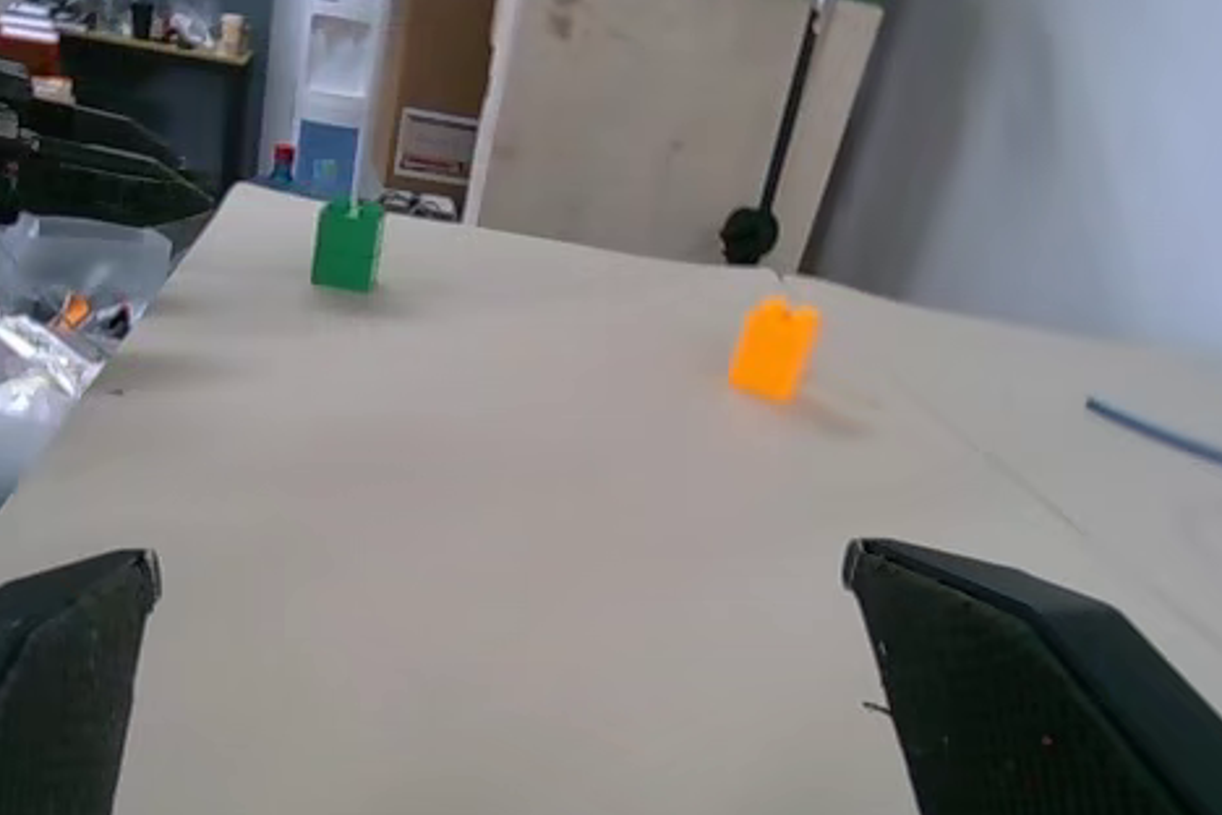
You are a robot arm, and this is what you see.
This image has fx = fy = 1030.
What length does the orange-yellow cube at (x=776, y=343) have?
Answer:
4.9 centimetres
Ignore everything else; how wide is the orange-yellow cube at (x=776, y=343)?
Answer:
3.3 centimetres
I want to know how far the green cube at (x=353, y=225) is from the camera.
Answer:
53.9 centimetres
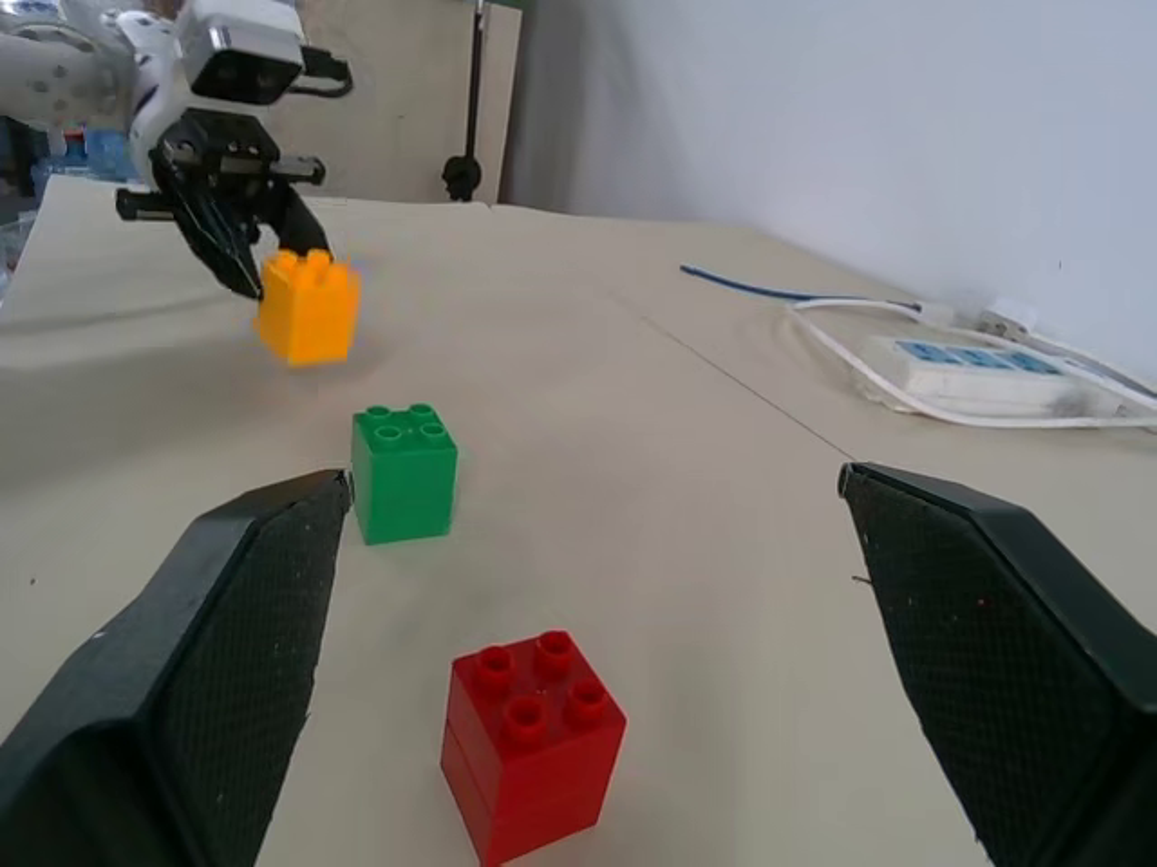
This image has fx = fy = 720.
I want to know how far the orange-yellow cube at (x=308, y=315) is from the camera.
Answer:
31.8 centimetres
